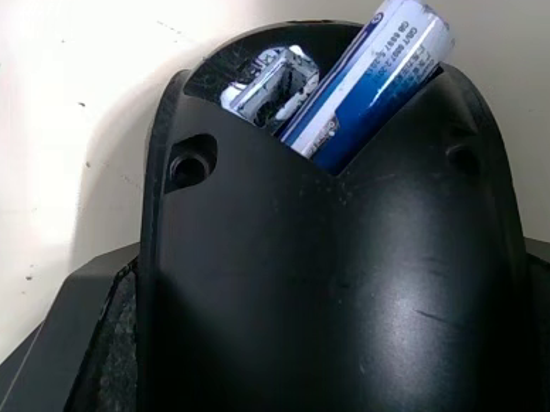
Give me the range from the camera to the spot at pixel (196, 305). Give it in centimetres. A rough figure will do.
Close to 8 cm.

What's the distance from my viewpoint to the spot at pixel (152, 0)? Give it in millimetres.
Roughly 123 mm from the viewpoint.

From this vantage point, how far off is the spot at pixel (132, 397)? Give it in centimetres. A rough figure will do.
8 cm from the camera.

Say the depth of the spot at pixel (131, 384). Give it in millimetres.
It's about 75 mm away.

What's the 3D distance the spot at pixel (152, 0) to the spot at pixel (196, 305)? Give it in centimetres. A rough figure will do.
About 8 cm.

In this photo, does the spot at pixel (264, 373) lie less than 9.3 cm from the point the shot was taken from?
Yes

